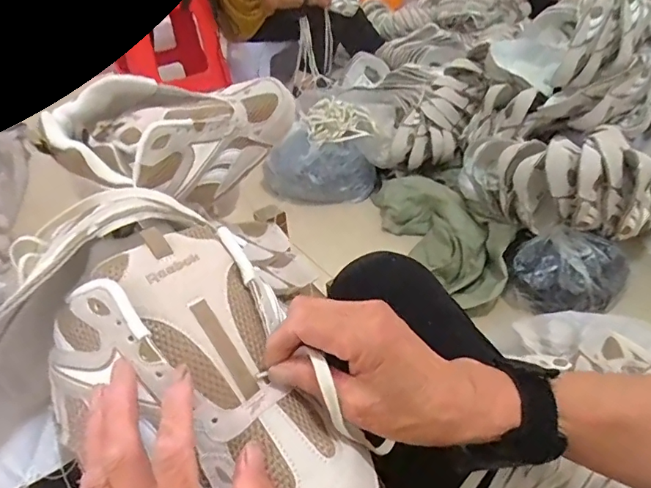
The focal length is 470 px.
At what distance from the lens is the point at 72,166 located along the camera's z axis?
0.392 metres

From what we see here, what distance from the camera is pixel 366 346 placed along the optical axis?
257 mm

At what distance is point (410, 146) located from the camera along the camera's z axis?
1347 millimetres

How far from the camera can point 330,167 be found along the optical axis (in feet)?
4.361

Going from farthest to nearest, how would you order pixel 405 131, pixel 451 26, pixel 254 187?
1. pixel 451 26
2. pixel 254 187
3. pixel 405 131

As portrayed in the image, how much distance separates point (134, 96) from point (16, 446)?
0.996ft

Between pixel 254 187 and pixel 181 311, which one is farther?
pixel 254 187

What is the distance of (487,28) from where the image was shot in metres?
2.095

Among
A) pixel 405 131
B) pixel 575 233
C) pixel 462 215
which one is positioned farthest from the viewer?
pixel 405 131

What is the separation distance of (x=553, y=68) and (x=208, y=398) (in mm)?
1320

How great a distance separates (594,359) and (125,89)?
0.750 metres

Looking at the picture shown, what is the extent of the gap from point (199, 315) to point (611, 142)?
0.953 metres

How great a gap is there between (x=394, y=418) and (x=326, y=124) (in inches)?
47.84

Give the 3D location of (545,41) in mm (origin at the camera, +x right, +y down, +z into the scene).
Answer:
(600, -552, 1288)

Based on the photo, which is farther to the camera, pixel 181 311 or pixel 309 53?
pixel 309 53

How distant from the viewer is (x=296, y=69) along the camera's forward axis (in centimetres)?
200.2

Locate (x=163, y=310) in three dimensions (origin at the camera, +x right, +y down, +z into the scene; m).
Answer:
(-0.096, 0.039, 0.281)

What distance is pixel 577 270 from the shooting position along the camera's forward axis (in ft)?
3.337

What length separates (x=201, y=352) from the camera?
27.8cm

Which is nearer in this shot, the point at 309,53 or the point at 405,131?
the point at 405,131

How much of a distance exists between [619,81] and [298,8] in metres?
1.235

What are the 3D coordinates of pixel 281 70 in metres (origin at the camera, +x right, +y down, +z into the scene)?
(-0.183, -0.728, 1.984)

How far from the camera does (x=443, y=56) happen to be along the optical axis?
1757 mm
